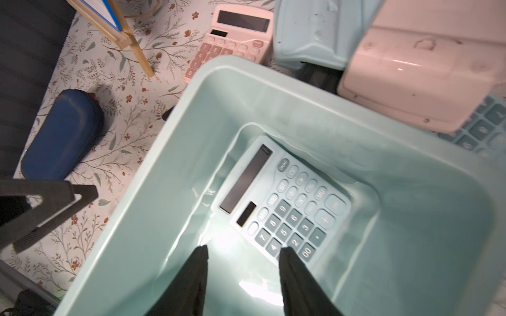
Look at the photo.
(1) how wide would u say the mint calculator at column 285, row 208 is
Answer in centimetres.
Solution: For the mint calculator at column 285, row 208, the width is 14.9 centimeters.
